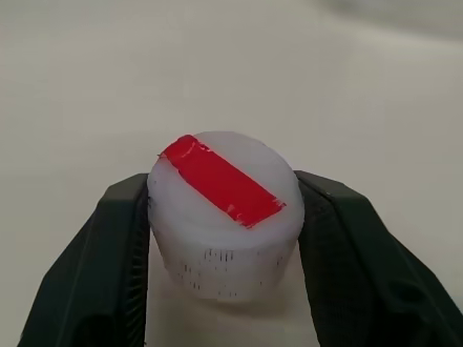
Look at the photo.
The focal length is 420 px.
how wide would u say the cap seen at [225, 209] is
In centimeters, please. Return JSON. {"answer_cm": 3.1}
Tell me how far into the scene the cap seen at [225, 209] sits, measured from the camera. In centimeters, please. Return JSON. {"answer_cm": 8.1}
